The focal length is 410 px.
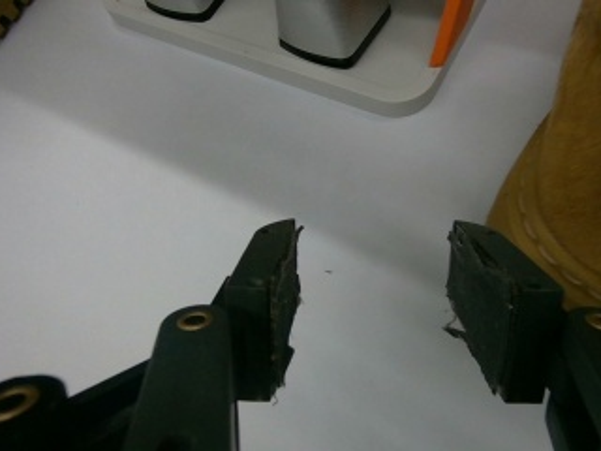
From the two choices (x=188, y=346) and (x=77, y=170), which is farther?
(x=77, y=170)

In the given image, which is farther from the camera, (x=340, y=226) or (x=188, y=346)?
(x=340, y=226)

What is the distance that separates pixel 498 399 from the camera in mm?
152

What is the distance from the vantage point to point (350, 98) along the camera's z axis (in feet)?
0.715

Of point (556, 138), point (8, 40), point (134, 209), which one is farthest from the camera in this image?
point (8, 40)

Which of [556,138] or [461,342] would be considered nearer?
[556,138]

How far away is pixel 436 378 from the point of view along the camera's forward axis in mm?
161

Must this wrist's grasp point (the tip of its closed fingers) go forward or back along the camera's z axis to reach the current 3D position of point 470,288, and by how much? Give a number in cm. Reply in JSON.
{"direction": "back", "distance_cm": 2.7}

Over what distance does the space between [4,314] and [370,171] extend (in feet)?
0.650

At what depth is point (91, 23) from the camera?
30.0cm

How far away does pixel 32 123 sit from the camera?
10.68 inches

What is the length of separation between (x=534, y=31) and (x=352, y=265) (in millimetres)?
168

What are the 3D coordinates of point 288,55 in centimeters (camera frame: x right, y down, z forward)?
(-0.6, -9.7, 23.5)

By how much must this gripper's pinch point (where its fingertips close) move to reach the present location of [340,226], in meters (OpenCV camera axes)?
(0.001, -0.006, 0.085)

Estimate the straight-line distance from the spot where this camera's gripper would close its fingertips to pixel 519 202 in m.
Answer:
0.064

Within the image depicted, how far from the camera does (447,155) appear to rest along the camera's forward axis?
198 mm

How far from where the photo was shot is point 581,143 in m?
0.104

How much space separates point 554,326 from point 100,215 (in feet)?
0.736

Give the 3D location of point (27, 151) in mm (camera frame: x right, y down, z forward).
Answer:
(-165, -45, 263)

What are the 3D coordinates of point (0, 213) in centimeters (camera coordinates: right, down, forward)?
(-16.9, -0.7, 24.7)

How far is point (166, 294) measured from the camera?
0.203m

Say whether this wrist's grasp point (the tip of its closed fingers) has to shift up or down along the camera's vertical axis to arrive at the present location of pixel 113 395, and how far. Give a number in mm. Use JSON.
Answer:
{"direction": "down", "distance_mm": 20}

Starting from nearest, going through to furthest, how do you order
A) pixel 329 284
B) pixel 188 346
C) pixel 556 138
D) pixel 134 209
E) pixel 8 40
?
pixel 188 346, pixel 556 138, pixel 329 284, pixel 134 209, pixel 8 40

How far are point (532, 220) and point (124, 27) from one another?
28.7cm

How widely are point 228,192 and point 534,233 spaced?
0.482 ft

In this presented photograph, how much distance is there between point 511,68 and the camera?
0.687ft

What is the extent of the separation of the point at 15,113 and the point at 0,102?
1.8cm
